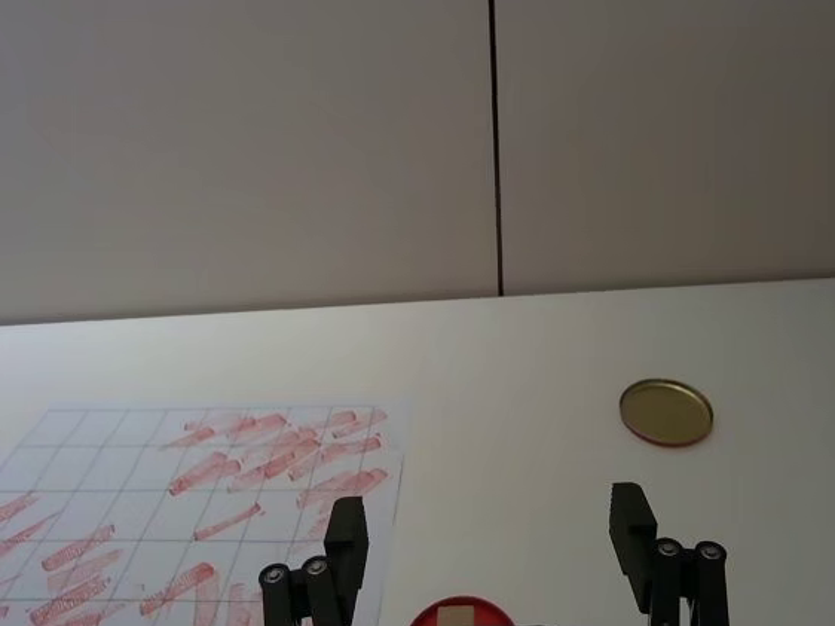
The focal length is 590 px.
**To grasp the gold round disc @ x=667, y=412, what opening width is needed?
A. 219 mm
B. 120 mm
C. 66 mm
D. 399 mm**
C

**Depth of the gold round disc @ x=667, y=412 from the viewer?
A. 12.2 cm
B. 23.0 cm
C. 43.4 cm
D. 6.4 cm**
C

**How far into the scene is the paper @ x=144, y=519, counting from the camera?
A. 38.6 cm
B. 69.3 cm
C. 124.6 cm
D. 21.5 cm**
A

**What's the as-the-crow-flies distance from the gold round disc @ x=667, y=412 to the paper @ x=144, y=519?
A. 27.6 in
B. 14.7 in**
B

